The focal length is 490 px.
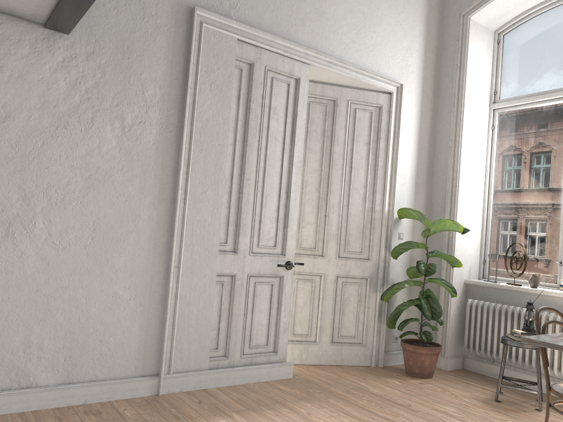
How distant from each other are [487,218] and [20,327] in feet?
15.0

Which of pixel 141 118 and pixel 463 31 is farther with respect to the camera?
pixel 463 31

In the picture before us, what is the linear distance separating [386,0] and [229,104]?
2.24 meters

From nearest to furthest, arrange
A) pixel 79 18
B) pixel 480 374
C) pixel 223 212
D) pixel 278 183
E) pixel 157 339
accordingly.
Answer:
1. pixel 79 18
2. pixel 157 339
3. pixel 223 212
4. pixel 278 183
5. pixel 480 374

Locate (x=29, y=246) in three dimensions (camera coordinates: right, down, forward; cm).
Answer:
(-161, 20, 311)

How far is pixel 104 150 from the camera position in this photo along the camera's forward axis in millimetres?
3370

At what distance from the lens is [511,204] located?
5.18 meters

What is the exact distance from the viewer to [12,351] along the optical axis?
306 cm

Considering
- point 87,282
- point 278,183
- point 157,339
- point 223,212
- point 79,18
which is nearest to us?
point 79,18

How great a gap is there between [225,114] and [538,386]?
11.1 feet

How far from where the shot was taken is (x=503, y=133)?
5322 mm

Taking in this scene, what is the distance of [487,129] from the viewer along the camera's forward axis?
5.42 m

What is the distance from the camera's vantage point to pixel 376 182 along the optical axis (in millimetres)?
5004

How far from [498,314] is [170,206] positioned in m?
3.31

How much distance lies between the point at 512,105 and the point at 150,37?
382 cm

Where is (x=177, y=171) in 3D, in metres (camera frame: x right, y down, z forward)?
(-0.79, -0.33, 3.69)

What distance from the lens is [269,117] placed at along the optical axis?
4212mm

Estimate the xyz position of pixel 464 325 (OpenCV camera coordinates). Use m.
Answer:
(1.95, 1.18, 5.21)

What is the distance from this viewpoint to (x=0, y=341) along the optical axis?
3020mm

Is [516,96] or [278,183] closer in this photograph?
[278,183]

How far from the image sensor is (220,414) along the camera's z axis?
3300 mm

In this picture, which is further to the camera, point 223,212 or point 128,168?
point 223,212

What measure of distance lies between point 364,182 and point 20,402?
3.49m
